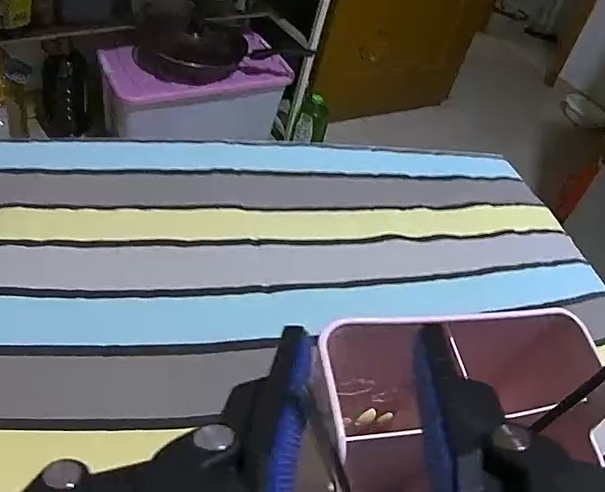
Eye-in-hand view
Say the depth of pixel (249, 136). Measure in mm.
1500 mm
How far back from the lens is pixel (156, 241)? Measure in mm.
404 mm
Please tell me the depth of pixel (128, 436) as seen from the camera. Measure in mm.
287 mm
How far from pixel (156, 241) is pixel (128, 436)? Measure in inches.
7 in
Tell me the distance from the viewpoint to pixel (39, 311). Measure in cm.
33 cm
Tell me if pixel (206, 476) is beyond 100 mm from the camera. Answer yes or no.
no
